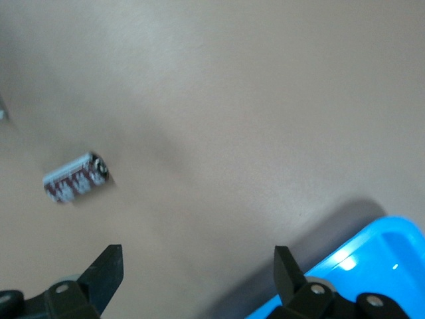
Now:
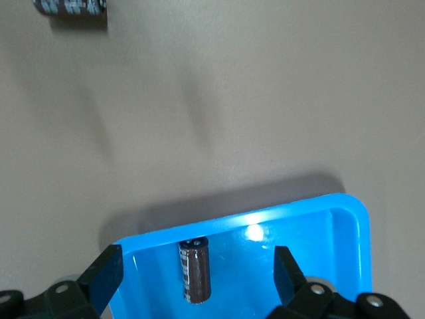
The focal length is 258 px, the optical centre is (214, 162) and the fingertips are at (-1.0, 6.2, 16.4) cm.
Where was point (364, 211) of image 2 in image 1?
[410, 225]
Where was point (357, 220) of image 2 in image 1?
[409, 237]
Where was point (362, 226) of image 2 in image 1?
[416, 239]
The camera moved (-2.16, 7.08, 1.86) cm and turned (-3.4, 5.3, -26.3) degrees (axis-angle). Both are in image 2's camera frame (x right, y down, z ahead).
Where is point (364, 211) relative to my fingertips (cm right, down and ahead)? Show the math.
Same point in image 1: (410, 225)
Lens distortion: small
Without the rotation = (410, 225) rotated by (3.4, -5.3, 26.3) degrees = (332, 275)
Parallax in y = 275 - 211 = 64 px
Pixels from centre = 275 - 162 = 113 px
Depth = (focal length · move down - pixels from centre · move ahead) / parallax = (258 · 7.08 - 113 · 1.86) / 64 = (1826.64 - 210.18) / 64 = 1616.46 / 64 = 25.3 cm
Right of the camera = (x - centre x) · depth / focal length = (364 - 214) · 25.3 / 258 = 14.7 cm
Down from the camera = (y - centre y) · depth / focal length = (211 - 162) · 25.3 / 258 = 4.8 cm
Offset = (right, down, depth) - fingertips = (14.7, 4.8, 25.3) - (-1.0, 6.2, 16.4) = (15.7, -1.4, 8.9) cm
Between the fingers? no
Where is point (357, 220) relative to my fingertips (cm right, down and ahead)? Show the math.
Same point in image 1: (409, 237)
Lens distortion: small
Without the rotation = (409, 237) rotated by (3.4, -5.3, 26.3) degrees = (326, 285)
Parallax in y = 285 - 220 = 65 px
Pixels from centre = 285 - 162 = 123 px
Depth = (focal length · move down - pixels from centre · move ahead) / parallax = (258 · 7.08 - 123 · 1.86) / 65 = (1826.64 - 228.78) / 65 = 1597.86 / 65 = 24.6 cm
Right of the camera ≈ 13.8 cm
Down from the camera ≈ 5.6 cm
Offset = (right, down, depth) - fingertips = (13.8, 5.6, 24.6) - (-1.0, 6.2, 16.4) = (14.8, -0.6, 8.2) cm
Between the fingers? no
